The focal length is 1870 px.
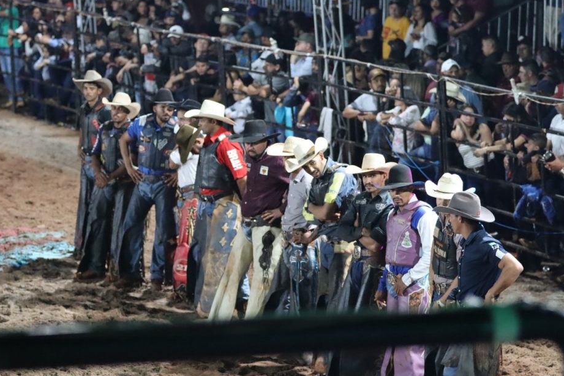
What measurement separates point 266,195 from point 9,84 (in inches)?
850

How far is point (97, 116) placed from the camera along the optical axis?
812 inches

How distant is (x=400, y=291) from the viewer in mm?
12679

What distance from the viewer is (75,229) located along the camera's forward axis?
2389 cm

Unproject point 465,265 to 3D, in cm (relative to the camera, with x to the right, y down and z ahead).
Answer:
(115, 49, 1168)

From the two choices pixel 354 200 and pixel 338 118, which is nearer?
pixel 354 200

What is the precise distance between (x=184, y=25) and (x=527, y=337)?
32424 mm

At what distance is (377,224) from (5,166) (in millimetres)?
16804

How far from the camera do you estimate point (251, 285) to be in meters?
16.5

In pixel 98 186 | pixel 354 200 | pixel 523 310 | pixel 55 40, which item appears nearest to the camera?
pixel 523 310

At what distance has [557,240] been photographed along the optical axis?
61.7 ft

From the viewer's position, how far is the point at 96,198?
20451mm

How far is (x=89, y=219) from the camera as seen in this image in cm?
2054

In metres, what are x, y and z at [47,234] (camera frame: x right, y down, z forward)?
(-2.96, 0.59, 23.56)

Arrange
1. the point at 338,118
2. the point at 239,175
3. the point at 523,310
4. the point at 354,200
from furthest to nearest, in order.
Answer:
the point at 338,118
the point at 239,175
the point at 354,200
the point at 523,310

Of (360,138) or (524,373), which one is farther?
(360,138)

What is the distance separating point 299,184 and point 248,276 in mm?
5184

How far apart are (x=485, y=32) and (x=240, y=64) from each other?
4.48 meters

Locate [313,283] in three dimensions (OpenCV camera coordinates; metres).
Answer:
(0.26, 0.78, 15.30)

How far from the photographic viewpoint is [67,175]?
28.9 metres

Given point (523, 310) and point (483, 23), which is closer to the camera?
point (523, 310)

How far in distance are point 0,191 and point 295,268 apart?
12.4m

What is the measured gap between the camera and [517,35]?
2588 centimetres
